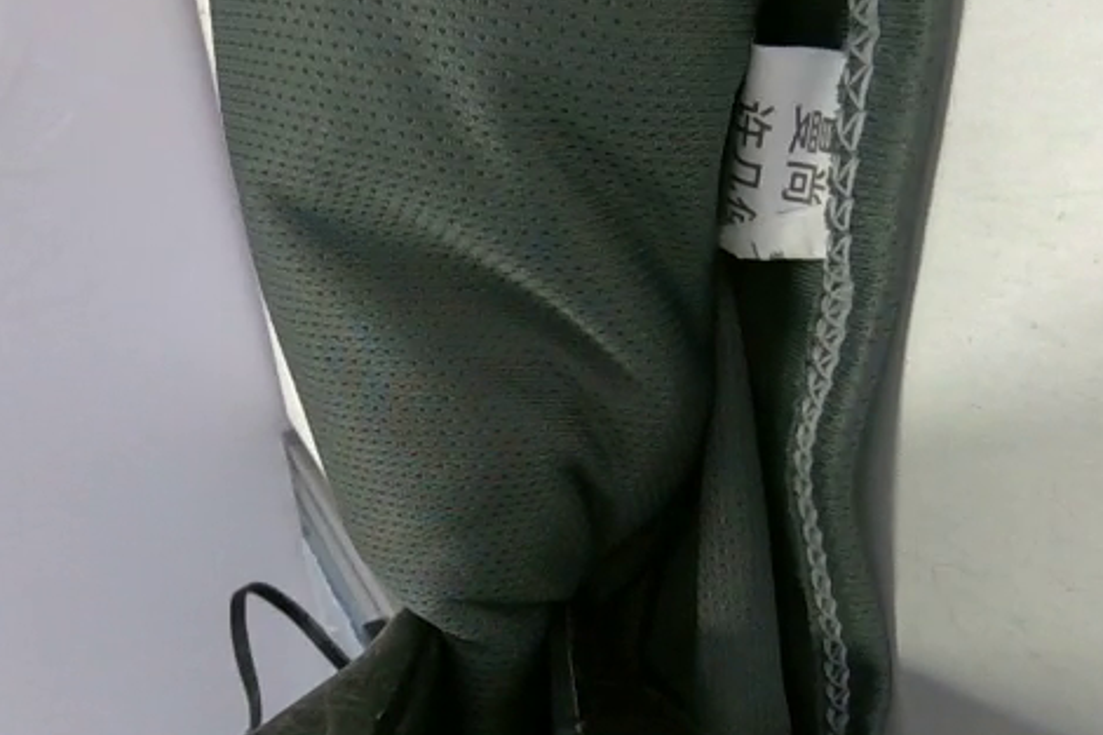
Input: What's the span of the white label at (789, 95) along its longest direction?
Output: 2.0 centimetres
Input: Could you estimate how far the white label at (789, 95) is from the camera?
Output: 9.0 centimetres
